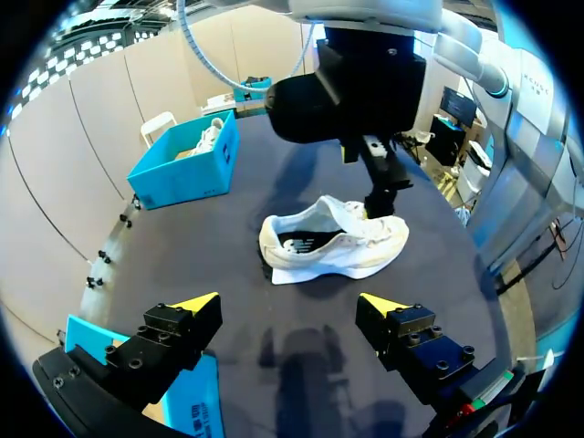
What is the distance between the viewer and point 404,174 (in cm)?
12.1

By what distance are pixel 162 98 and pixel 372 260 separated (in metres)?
2.749

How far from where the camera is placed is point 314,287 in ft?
1.085

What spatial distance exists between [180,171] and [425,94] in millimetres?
2731

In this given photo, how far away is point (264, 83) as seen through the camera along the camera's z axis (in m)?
1.336

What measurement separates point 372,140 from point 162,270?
0.462m

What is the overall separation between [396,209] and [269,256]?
34.4cm

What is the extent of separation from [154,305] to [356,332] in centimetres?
40.1

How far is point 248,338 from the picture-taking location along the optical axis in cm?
27.7

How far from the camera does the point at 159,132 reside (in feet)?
6.146

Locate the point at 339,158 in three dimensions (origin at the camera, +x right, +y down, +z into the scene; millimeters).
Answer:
(163, -214, 592)

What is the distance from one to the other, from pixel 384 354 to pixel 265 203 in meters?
0.441

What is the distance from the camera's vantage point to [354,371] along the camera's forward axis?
8.91 inches

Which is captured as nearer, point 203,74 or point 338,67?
point 338,67

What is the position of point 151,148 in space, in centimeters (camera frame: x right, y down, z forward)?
(-49.6, -27.1, 52.4)

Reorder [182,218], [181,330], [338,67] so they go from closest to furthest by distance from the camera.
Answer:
1. [181,330]
2. [338,67]
3. [182,218]

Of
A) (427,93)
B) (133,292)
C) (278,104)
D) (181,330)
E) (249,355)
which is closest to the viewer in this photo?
(181,330)

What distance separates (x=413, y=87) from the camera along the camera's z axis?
3.31 inches

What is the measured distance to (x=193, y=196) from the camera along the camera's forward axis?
50.1cm

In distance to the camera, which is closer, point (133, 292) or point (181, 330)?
point (181, 330)

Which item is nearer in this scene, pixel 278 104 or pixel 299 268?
pixel 278 104

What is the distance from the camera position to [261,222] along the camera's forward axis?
438 millimetres

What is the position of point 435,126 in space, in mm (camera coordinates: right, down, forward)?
(1931, -1292, 1770)
